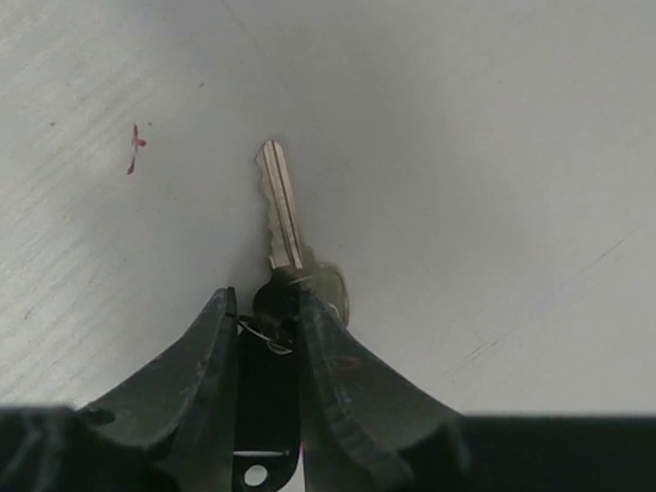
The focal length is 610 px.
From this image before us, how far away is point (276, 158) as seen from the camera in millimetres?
145

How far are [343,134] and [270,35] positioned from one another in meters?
0.029

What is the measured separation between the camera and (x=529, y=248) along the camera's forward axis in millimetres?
168

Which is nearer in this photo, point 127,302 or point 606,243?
point 127,302

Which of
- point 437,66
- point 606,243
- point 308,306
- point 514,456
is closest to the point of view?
point 514,456

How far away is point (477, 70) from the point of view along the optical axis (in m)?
0.152

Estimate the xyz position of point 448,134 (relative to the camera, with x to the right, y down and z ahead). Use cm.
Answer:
(3.0, -2.8, 15.5)

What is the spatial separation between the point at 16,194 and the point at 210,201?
4.5 centimetres

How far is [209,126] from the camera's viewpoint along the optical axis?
0.140m

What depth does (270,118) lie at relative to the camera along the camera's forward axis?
0.143 metres

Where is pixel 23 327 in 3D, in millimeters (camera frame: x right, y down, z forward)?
(-74, 20, 141)

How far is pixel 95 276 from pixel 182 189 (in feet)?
0.098

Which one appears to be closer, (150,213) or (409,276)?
(150,213)

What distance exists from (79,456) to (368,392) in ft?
0.183

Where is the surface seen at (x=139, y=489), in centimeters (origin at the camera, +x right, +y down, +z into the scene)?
(-1.5, 1.9, 4.6)

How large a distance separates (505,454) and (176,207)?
121mm

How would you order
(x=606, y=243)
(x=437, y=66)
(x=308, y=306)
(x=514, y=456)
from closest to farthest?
(x=514, y=456) < (x=308, y=306) < (x=437, y=66) < (x=606, y=243)

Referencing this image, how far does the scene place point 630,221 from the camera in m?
0.174

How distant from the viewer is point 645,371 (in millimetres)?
188

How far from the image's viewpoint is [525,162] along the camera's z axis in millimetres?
162

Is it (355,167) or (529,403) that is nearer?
(355,167)

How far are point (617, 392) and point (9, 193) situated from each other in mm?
177

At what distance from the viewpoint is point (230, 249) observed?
0.149 metres
